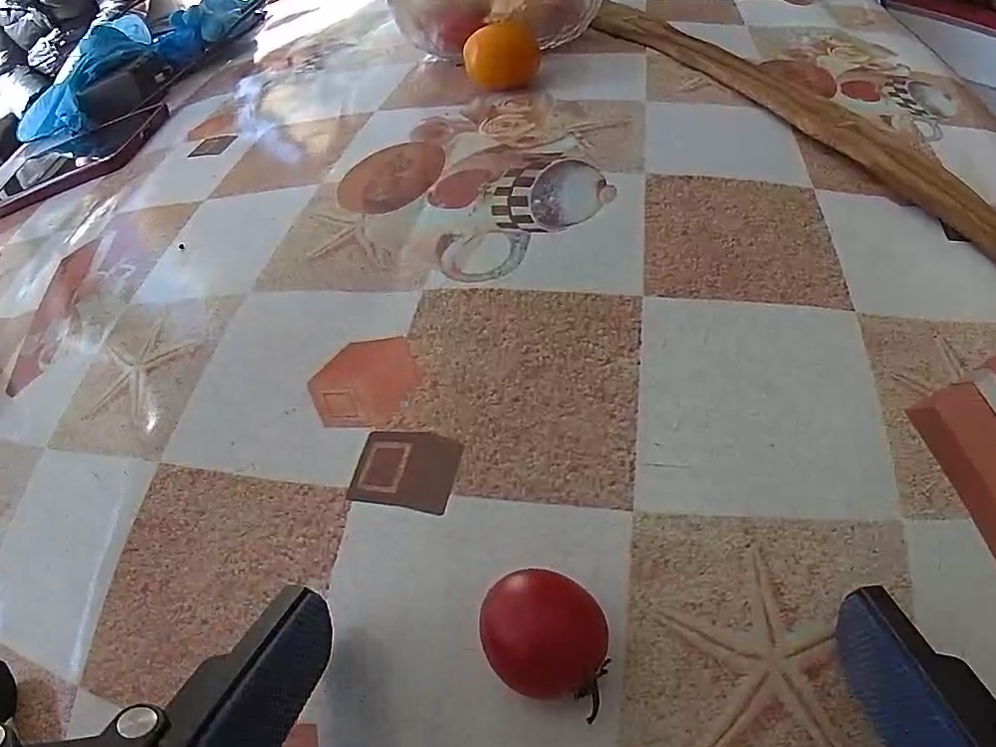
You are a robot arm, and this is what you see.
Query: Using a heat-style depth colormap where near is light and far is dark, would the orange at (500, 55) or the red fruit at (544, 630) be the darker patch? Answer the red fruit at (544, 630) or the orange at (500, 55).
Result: the orange
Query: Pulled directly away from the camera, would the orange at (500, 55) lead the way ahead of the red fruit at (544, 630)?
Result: yes
